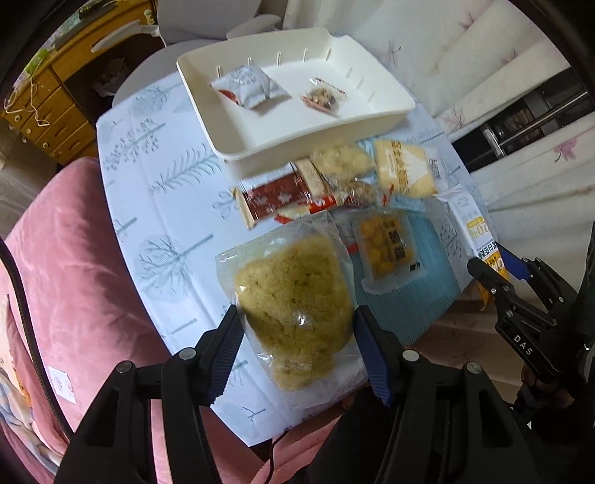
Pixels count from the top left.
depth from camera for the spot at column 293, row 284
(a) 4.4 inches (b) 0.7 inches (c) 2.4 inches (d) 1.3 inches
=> a
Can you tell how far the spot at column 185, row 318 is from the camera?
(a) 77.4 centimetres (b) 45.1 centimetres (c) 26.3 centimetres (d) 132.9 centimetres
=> c
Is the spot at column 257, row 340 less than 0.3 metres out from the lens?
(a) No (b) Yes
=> b
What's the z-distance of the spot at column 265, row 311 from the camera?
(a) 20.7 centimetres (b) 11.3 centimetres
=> b
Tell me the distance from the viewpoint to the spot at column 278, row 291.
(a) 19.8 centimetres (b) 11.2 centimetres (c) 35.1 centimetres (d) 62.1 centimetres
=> b
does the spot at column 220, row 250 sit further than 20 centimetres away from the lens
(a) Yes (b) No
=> a
